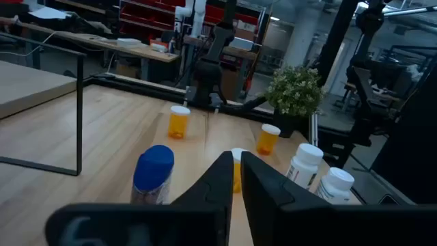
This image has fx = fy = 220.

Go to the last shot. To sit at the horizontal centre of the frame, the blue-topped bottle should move right.
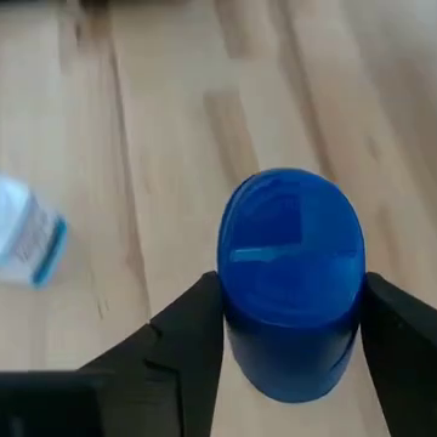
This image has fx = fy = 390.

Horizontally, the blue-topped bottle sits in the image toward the right.
